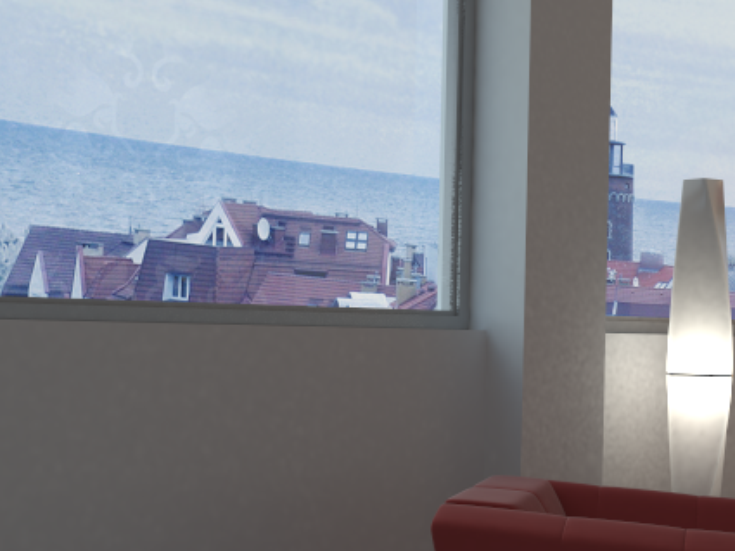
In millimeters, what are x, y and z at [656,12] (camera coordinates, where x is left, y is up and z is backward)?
(-1174, 1066, -6267)

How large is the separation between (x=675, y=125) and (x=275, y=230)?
200 centimetres

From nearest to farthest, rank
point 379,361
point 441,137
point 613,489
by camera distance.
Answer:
point 613,489 → point 379,361 → point 441,137

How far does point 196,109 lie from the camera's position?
5.00 metres

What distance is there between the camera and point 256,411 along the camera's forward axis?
4.97 metres

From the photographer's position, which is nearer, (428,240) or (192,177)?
(192,177)

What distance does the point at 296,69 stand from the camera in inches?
206

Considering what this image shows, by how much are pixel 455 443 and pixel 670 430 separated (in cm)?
82

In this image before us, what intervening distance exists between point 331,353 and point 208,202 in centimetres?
65

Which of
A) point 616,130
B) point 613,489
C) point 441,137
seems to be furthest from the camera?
point 616,130

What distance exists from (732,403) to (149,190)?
108 inches

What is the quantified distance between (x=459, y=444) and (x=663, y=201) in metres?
1.51

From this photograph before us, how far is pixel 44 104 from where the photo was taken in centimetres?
469

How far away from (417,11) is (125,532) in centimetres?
215

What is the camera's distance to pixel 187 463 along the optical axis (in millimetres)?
4814

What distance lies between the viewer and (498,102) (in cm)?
554

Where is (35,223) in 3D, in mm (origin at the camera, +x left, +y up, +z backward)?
(1006, 156, -4667)

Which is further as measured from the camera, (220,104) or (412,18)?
(412,18)

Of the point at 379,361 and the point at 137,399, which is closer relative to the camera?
the point at 137,399

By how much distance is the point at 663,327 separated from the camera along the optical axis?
6.23m

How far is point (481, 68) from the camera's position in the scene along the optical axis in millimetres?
5629

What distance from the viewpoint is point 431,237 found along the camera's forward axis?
556 centimetres

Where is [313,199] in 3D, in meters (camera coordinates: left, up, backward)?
(0.18, 0.26, -5.27)
